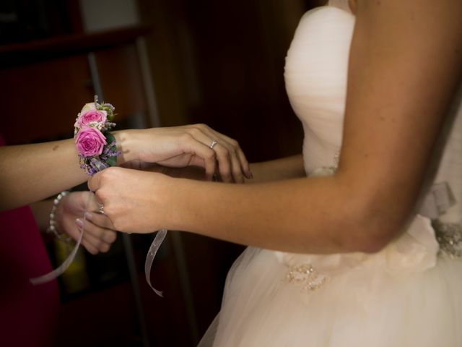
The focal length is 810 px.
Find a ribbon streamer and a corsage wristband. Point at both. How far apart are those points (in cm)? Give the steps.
Ribbon streamer: pixel (66, 262), depth ≈ 100.8 cm
Corsage wristband: pixel (95, 136), depth ≈ 88.3 cm
Difference in the image plane ≈ 16.1 cm
Depth difference = 100.8 − 88.3 = 12.5 cm
Straight-line distance = √(difference in the image plane² + depth difference²) = √(16.1² + 12.5²) = 20.4 cm
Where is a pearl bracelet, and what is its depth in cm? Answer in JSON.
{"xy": [52, 215], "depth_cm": 115.3}
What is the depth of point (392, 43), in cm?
74.1
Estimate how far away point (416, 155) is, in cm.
75.1
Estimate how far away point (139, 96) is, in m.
1.461
